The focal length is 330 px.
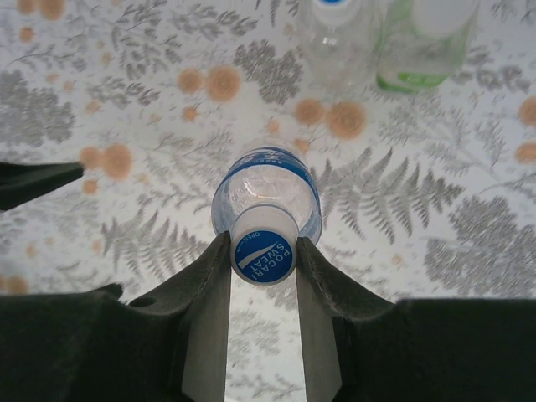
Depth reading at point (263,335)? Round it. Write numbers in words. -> Eleven centimetres
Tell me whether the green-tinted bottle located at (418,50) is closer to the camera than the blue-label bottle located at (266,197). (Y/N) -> N
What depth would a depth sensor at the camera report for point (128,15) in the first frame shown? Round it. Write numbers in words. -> Forty centimetres
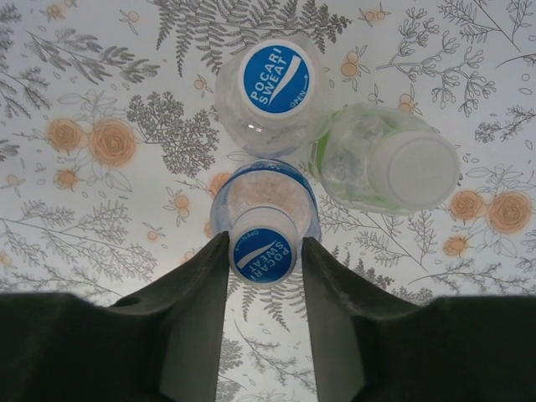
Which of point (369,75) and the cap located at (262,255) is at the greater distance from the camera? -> Point (369,75)
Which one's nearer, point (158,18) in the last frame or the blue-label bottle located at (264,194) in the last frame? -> The blue-label bottle located at (264,194) in the last frame
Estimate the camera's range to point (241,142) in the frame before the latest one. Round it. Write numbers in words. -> Thirty-eight centimetres
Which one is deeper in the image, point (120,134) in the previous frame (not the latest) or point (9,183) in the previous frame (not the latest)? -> Point (120,134) in the previous frame (not the latest)
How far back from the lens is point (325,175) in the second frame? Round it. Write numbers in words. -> Twenty centimetres
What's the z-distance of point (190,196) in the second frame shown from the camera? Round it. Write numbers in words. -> Twenty-nine centimetres
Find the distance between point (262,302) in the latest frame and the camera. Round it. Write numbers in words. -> Thirty-one centimetres
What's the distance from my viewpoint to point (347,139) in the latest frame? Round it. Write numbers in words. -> Eighteen centimetres
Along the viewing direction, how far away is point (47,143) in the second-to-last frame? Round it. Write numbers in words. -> Forty-five centimetres
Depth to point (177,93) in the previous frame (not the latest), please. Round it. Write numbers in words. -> Thirty-nine centimetres
